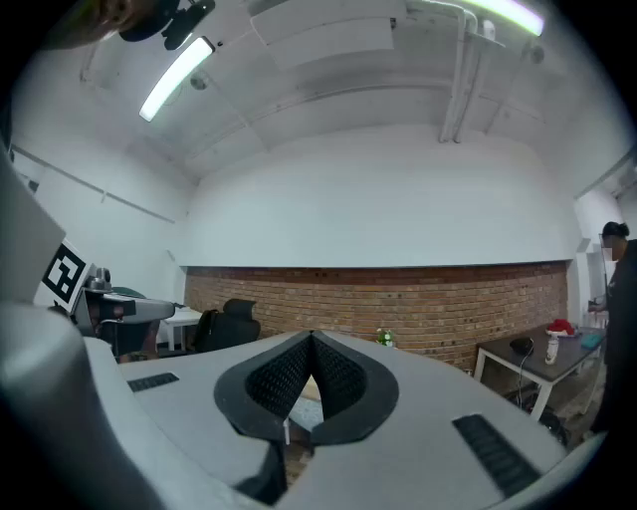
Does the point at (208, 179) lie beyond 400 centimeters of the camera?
no
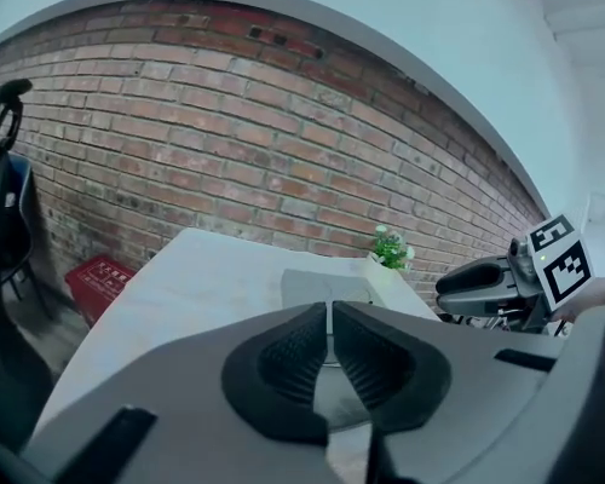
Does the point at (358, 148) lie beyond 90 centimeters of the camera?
no
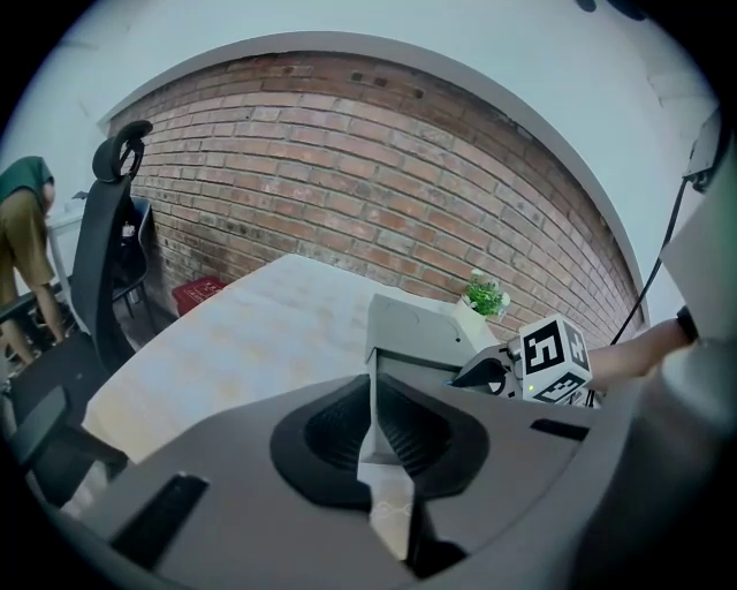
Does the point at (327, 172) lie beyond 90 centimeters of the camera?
no
